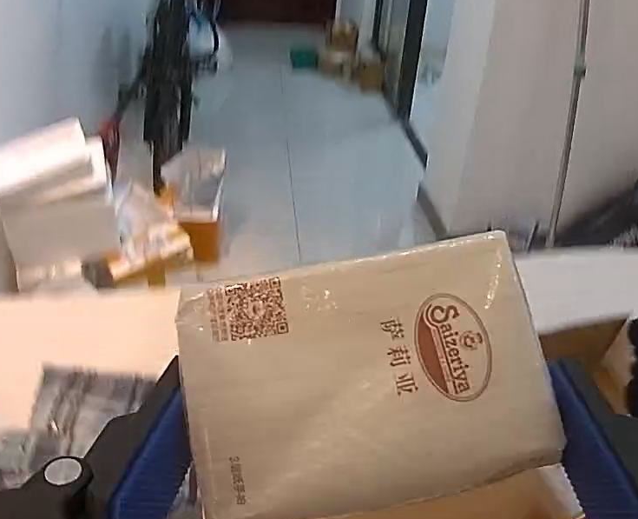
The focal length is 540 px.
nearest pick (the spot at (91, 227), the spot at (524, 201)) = The spot at (91, 227).
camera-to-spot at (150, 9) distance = 110.9 in.
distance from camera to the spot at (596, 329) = 10.9 in.
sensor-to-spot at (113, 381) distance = 11.6 in.
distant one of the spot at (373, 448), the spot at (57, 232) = The spot at (57, 232).
